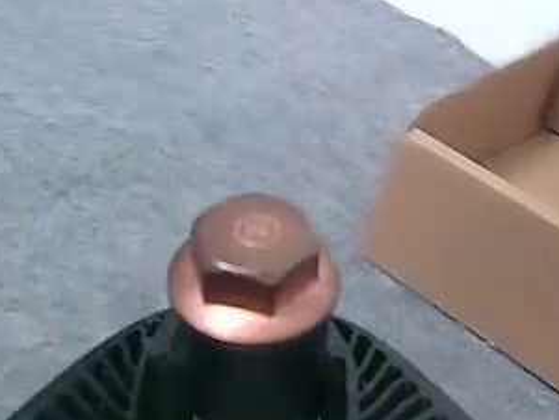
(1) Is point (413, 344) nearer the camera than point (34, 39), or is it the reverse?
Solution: point (413, 344)
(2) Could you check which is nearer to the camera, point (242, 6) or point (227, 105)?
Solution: point (227, 105)
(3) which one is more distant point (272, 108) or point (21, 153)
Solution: point (272, 108)
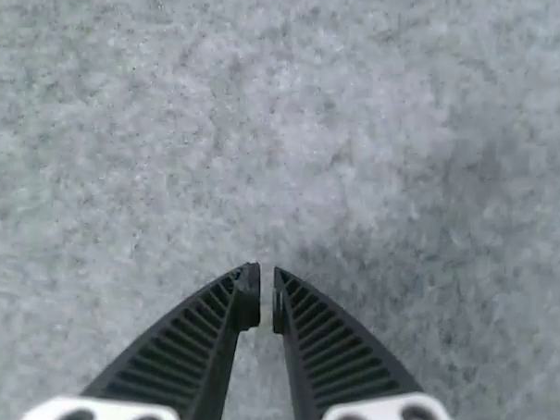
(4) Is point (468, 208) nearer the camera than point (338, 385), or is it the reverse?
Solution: point (338, 385)
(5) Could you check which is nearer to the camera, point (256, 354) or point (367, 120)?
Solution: point (256, 354)
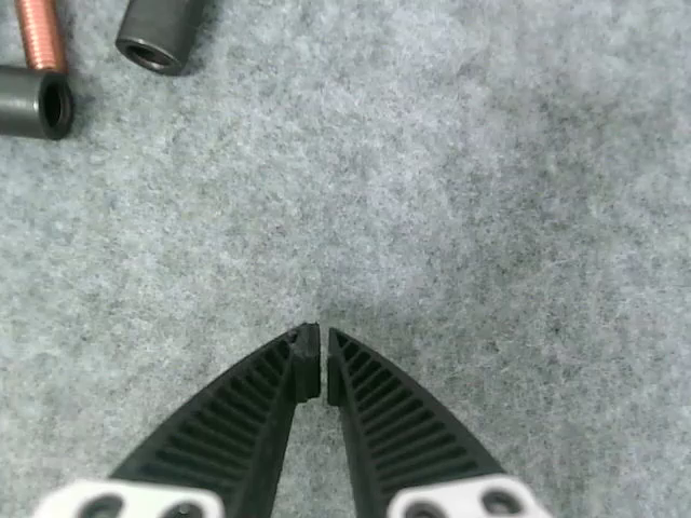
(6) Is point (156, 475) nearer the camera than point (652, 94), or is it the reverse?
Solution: point (156, 475)
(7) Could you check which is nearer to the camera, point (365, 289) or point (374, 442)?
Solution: point (374, 442)
